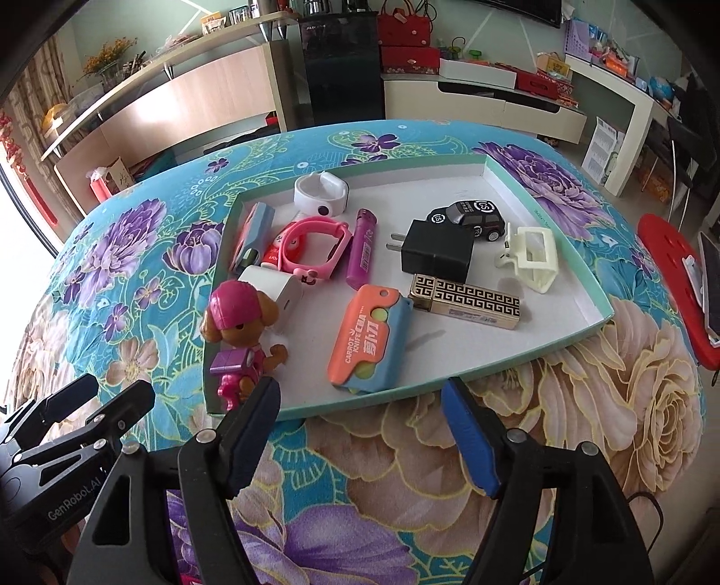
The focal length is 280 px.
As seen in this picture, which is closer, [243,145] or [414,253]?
[414,253]

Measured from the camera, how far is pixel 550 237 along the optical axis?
0.181 metres

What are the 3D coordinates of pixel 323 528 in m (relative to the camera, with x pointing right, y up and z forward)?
(-0.020, -0.125, 0.121)

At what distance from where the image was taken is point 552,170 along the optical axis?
29.2cm

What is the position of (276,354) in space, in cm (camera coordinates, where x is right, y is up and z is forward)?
(-5.4, -2.9, 17.4)

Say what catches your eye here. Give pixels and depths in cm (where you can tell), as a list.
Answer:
- red stool (675, 279)
- shallow teal-rimmed white tray (598, 288)
- pink cap (236, 303): 14.2 cm
- black charger (436, 251): 18.5 cm

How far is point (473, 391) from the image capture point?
159mm

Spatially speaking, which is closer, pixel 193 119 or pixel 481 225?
pixel 481 225

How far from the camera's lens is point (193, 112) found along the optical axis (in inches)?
38.72

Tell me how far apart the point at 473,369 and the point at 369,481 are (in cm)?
8.6

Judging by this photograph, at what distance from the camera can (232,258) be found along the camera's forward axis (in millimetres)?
221

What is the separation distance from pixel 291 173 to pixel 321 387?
271mm

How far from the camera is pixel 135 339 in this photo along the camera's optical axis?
0.200m

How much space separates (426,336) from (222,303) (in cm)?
13.0

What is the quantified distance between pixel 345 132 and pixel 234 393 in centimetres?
39.1

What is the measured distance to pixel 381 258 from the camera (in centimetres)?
22.1

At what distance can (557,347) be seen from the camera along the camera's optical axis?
0.487 feet

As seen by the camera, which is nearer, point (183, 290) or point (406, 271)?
point (406, 271)
